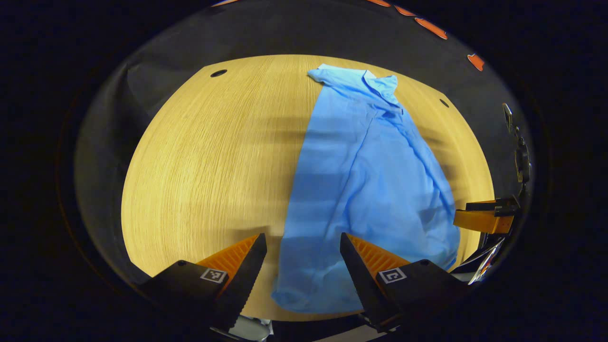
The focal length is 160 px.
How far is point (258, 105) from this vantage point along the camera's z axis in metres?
0.261

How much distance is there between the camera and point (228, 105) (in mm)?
262

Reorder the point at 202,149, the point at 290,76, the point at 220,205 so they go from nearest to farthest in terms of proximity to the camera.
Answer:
the point at 220,205
the point at 202,149
the point at 290,76

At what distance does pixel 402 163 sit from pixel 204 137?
1.150 feet

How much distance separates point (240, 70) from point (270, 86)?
0.185 m

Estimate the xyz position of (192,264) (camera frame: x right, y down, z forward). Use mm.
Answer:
(-75, 70, 64)

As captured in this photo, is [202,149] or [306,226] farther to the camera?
[202,149]

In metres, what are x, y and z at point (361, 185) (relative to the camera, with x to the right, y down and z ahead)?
(0.079, 0.018, 0.196)

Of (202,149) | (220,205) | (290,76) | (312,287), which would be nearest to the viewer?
(312,287)

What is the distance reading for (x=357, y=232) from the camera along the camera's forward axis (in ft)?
0.564

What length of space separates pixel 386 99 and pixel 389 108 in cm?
5.3

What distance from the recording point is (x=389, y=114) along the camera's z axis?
0.855ft

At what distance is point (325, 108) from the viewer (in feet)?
0.854

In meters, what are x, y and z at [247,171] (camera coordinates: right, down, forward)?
(-0.080, -0.005, 0.206)

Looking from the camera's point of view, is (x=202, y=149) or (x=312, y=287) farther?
(x=202, y=149)

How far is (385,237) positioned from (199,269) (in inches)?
8.25

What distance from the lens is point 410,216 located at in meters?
0.180

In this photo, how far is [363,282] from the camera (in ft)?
0.237

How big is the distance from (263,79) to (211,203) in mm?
341

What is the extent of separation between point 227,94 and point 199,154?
18.6 cm

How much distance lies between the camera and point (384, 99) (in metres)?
0.278

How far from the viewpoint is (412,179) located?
0.206 m
